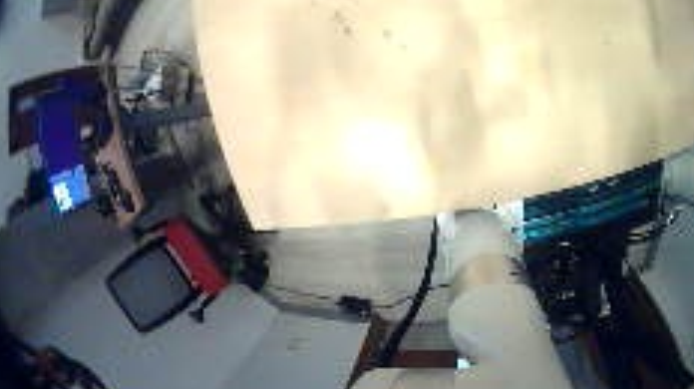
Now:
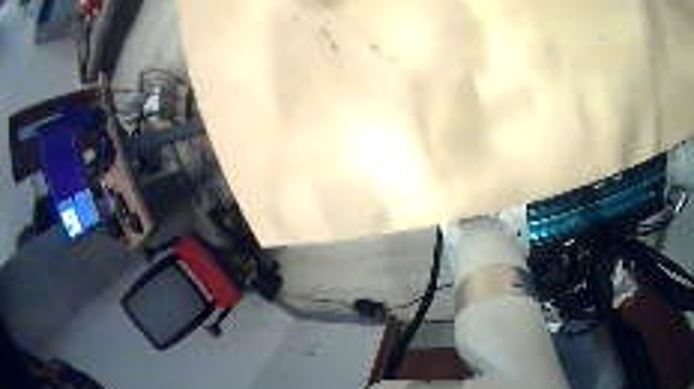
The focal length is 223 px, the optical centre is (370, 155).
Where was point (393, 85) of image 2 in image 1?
[402, 73]
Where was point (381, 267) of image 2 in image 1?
[368, 265]
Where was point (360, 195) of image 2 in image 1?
[360, 181]
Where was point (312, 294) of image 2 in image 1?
[299, 288]
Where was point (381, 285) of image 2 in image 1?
[368, 283]
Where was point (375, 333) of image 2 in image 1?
[359, 331]
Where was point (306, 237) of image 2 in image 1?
[303, 221]
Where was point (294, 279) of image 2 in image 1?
[281, 271]
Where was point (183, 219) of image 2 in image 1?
[175, 203]
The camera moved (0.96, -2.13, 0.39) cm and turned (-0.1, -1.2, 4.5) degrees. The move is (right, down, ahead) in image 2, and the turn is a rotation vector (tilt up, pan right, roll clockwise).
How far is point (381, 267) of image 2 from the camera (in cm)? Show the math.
In image 1: (368, 265)
Lens distortion: too large to triangulate
Depth by eye ≈ 123.5 cm
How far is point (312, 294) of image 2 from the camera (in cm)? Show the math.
In image 1: (299, 288)
Lens distortion: too large to triangulate
Depth by eye ≈ 148.4 cm
